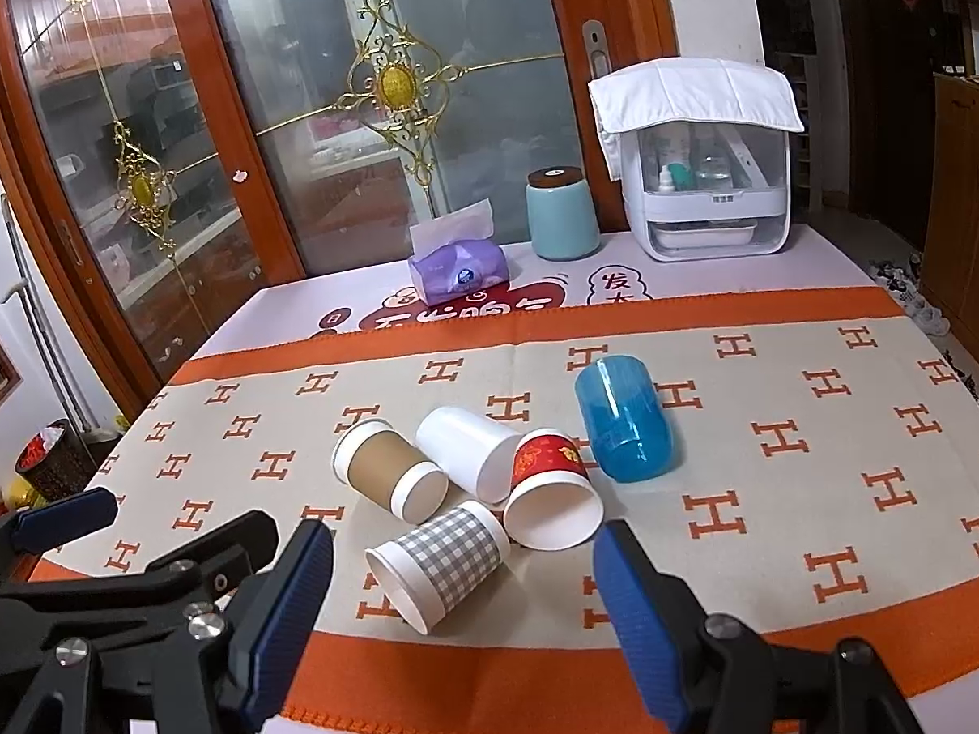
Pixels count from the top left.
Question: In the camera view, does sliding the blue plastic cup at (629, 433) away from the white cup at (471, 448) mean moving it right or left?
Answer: Right.

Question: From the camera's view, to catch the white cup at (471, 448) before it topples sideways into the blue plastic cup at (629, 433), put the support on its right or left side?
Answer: Right.

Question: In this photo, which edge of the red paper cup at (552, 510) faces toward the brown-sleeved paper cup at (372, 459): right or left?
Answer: Left.

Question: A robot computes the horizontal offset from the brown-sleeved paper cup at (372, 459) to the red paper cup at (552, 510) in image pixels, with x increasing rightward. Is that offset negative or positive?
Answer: Positive.

